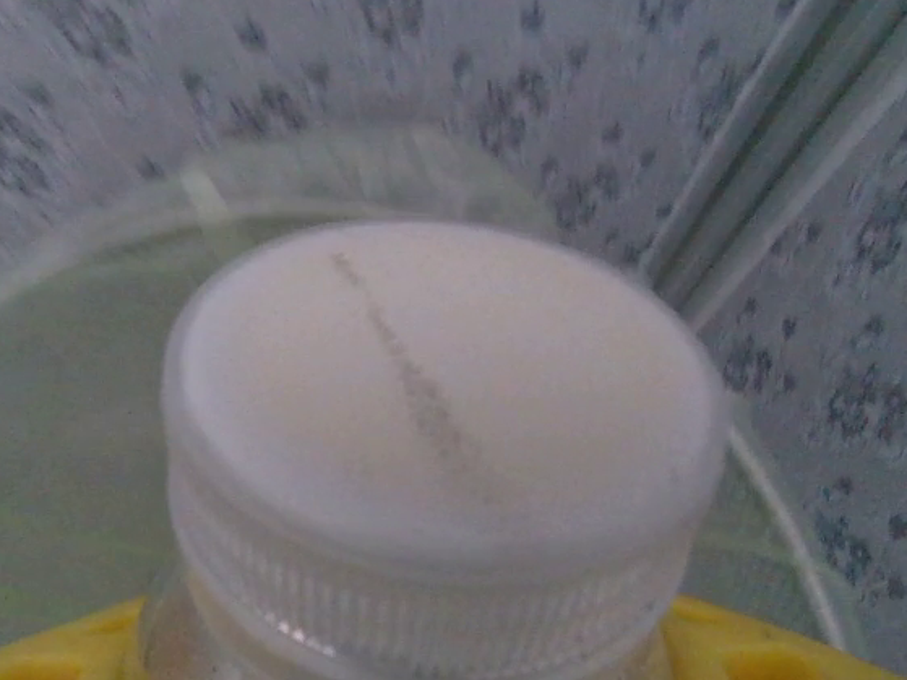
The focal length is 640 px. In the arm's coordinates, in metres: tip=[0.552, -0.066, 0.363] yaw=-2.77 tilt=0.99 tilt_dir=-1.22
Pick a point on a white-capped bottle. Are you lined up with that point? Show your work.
White-capped bottle: at (445, 417)
Going straight down, the gripper lands at: (397, 625)
Offset right in the image ≈ 0.004 m
Offset up in the image ≈ 0.013 m
Image right, in the arm's axes = (cos(yaw), sin(yaw)) = (cos(-2.77), sin(-2.77)) = (-0.932, -0.363)
Image up, in the arm's axes = (-sin(yaw), cos(yaw)) = (0.363, -0.932)
Move = offset right × image right + offset up × image up = 0.004 × (-0.932, -0.363) + 0.013 × (0.363, -0.932) = (0.001, -0.014) m
Target = tip + move = (0.552, -0.066) + (0.001, -0.014) = (0.553, -0.080) m
Length of the move = √(0.001² + (-0.014)²) = 0.014 m
Lined up (within 0.02 m)? 0.014 < 0.02, so yes
